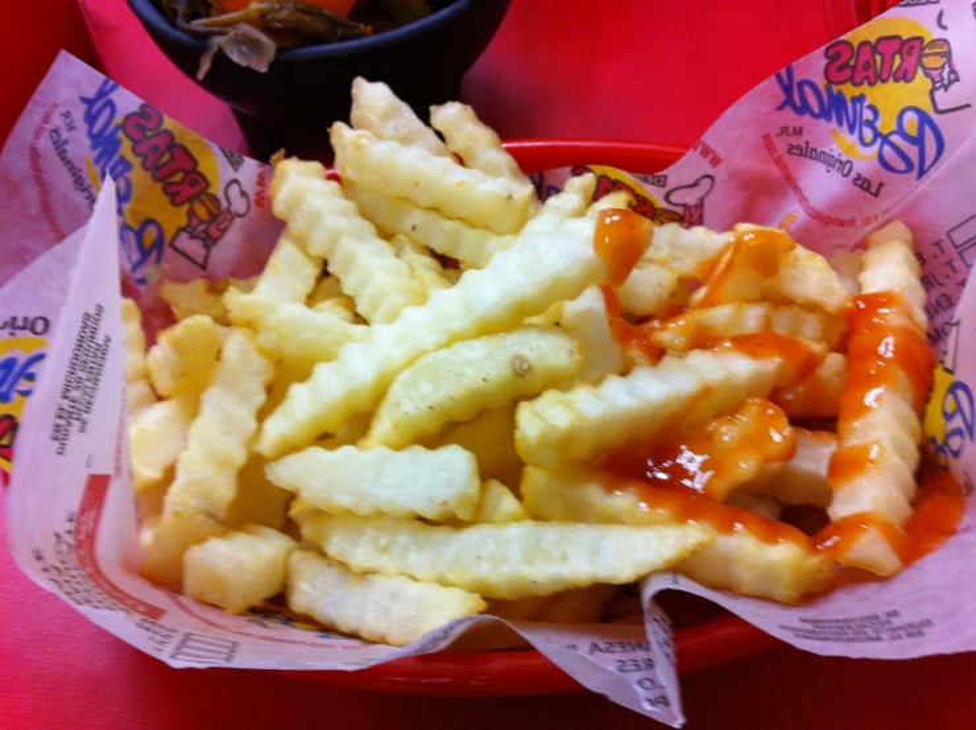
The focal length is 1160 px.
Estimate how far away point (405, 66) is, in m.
0.349
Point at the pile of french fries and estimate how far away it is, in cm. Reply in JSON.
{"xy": [505, 396], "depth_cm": 23.7}
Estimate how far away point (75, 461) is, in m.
0.224
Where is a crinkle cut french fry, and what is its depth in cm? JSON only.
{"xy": [505, 551], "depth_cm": 22.3}
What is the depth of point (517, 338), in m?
0.239
